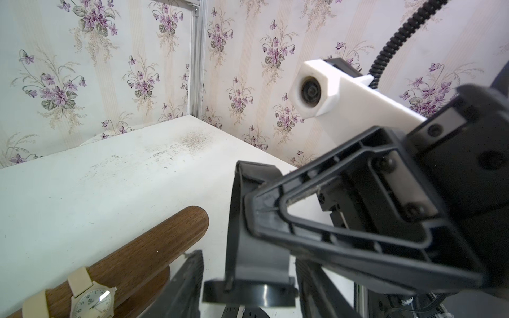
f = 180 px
Advance the TCP 0.2m along its approach direction: would it remain short of the stand at x=154, y=247? Return JSON.
Answer: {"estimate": false}
I need to center on the stand at x=154, y=247. Shift left or right? Return JSON.
Answer: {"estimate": "left"}
